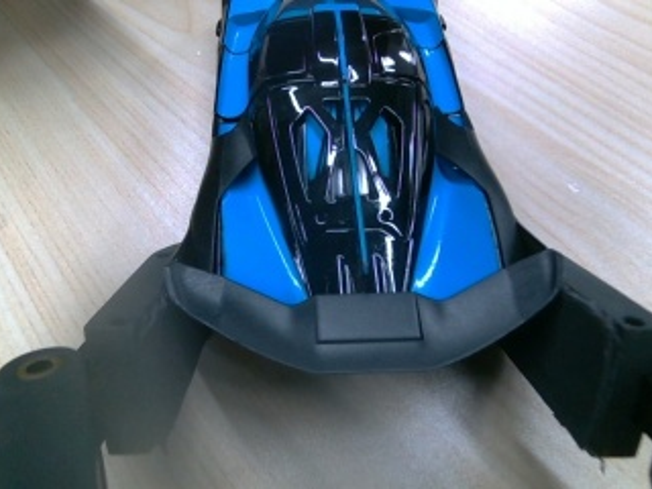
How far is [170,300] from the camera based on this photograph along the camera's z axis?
72mm

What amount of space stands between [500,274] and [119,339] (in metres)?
0.059

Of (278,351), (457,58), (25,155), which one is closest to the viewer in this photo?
(278,351)

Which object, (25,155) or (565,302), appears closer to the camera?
(565,302)

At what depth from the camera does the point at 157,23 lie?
6.45 inches

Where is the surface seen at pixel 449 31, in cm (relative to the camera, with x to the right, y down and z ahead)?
(4.5, -7.8, 16.4)

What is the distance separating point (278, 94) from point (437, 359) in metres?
0.058

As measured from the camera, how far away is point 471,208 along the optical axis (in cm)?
8.0

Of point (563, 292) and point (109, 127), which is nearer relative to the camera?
point (563, 292)

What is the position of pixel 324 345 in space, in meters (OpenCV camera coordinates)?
(0.000, 0.014, 0.061)

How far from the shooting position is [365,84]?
8.7cm

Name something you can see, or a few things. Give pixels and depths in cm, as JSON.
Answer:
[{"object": "car", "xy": [343, 161], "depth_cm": 8.1}]

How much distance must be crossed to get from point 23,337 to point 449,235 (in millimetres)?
99

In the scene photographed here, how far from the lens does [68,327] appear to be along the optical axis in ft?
0.339

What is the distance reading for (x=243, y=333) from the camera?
0.063 meters

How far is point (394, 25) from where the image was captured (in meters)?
0.098

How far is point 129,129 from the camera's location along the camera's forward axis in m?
0.136

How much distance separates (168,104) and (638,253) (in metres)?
0.143
